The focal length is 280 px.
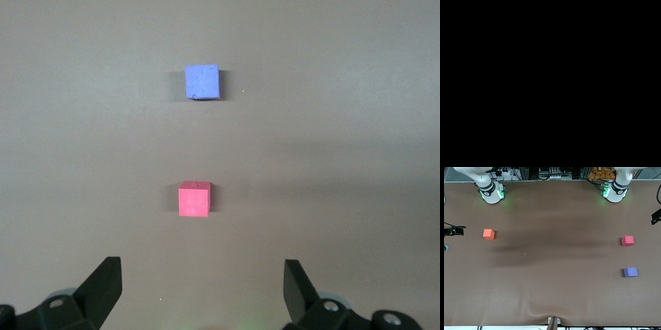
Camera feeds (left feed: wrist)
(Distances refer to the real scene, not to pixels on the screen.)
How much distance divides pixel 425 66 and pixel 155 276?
747mm

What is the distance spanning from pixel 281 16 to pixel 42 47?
492 millimetres

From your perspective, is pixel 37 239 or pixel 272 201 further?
pixel 37 239

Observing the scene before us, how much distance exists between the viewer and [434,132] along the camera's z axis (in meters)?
0.576

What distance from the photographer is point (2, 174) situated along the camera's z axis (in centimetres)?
63.0

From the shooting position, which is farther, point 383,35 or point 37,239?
point 37,239

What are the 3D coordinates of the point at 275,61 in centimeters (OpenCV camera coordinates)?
(11.3, -20.9, 56.2)

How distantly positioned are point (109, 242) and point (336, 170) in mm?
548

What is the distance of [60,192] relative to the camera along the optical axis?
634mm

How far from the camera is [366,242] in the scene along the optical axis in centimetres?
62.8

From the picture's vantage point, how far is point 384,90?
22.19 inches

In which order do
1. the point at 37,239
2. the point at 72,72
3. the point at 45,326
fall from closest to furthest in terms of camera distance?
the point at 45,326 → the point at 72,72 → the point at 37,239

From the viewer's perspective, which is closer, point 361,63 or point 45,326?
point 45,326

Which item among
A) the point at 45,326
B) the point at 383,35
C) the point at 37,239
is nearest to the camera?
the point at 45,326

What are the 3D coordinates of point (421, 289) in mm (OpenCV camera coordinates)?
(480, 297, 645)

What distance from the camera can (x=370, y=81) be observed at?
0.561 metres

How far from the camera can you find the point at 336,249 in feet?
2.080

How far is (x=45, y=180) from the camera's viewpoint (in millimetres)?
630

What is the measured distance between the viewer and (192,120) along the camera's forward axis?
1.939 feet

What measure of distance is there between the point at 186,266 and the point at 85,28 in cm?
56.3

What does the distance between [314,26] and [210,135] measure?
0.299 meters

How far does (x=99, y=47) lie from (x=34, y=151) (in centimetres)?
27.5

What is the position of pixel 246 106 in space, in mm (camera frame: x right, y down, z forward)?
(55, -124, 580)
